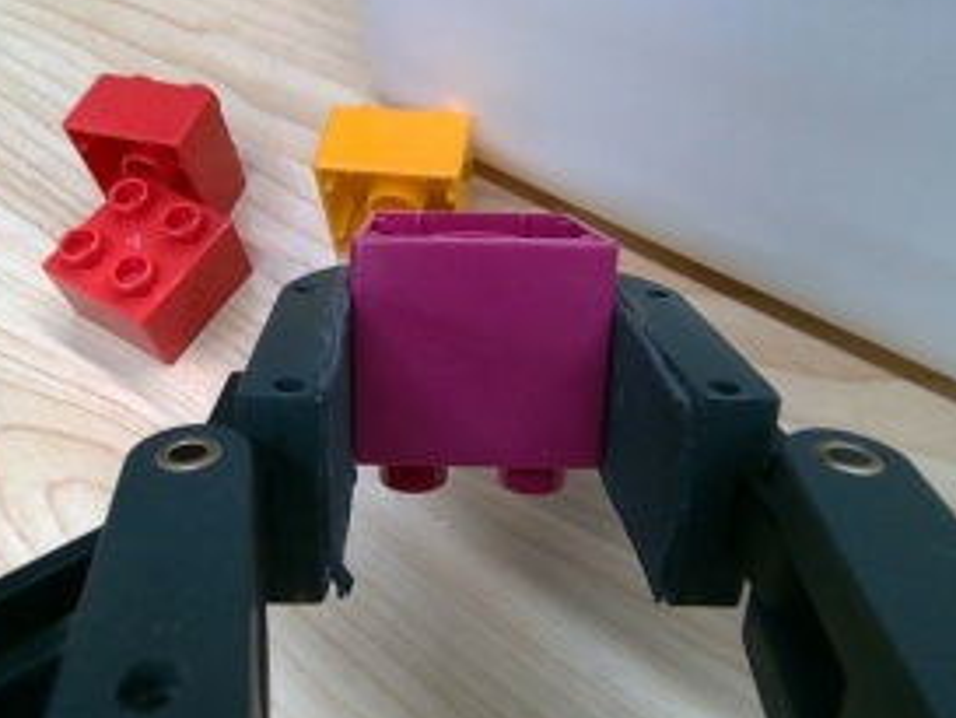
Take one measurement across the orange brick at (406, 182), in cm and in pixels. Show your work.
Real span ≈ 3.3 cm
Opposite edges: (316, 182), (467, 182)
Span in pixels = 467 - 316 = 151 px
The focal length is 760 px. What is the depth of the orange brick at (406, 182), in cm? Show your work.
Distance from the camera = focal length · real span / span in pixels = 760 · 3.3 / 151 = 16.6 cm
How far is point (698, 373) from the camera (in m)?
0.078
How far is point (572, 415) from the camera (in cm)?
9.8
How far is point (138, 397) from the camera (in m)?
0.169
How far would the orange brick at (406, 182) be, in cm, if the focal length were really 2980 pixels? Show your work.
Distance from the camera = focal length · real span / span in pixels = 2980 · 3.3 / 151 = 65.1 cm
